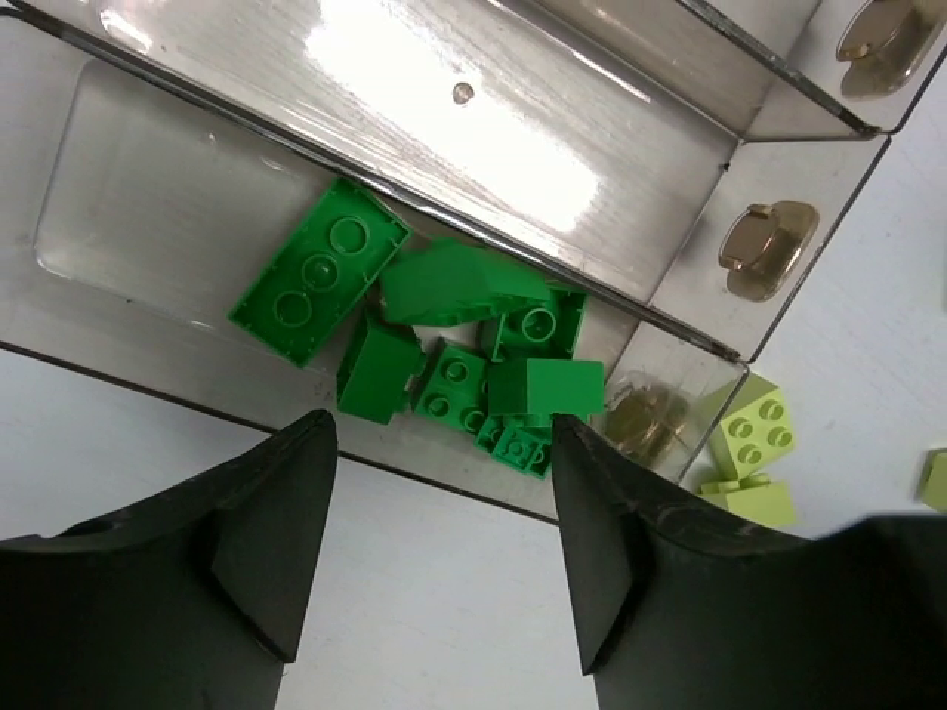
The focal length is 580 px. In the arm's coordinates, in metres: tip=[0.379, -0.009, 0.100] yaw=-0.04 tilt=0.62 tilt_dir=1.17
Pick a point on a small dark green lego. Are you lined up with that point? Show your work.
Small dark green lego: pixel (336, 252)
Where the gripper would land if lowered vertically: (408, 362)
Gap right in the picture ≈ -0.021 m
Gap up in the picture ≈ 0.035 m
Picture right, in the arm's axes = (cos(yaw), sin(yaw)) = (cos(-0.04), sin(-0.04)) = (0.999, -0.040)
Picture up, in the arm's axes = (-sin(yaw), cos(yaw)) = (0.040, 0.999)
Move = gap right × picture right + gap up × picture up = -0.021 × (0.999, -0.040) + 0.035 × (0.040, 0.999) = (-0.020, 0.036) m
Target = tip + move = (0.379, -0.009) + (-0.020, 0.036) = (0.359, 0.027) m
Length of the move = √((-0.020)² + 0.036²) = 0.041 m
Lined up (within 0.02 m)? 0.041 ≥ 0.02, so no
